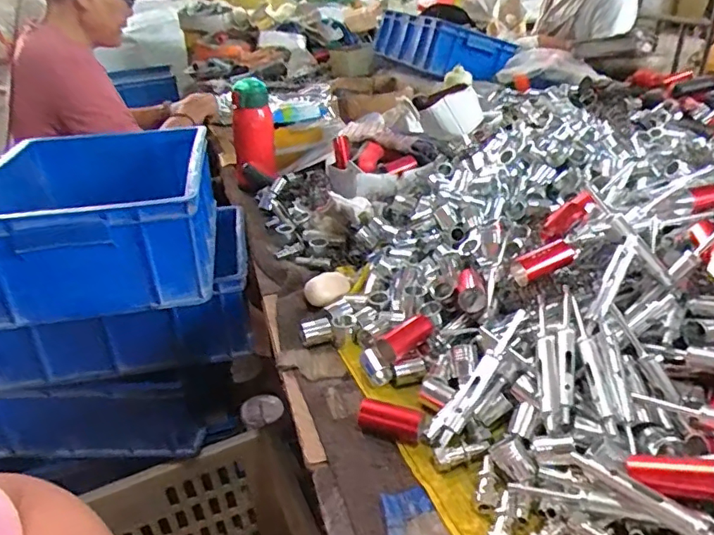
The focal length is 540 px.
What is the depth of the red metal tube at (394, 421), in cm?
52.9
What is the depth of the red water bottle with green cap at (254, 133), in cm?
104.6
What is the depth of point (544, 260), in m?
0.57
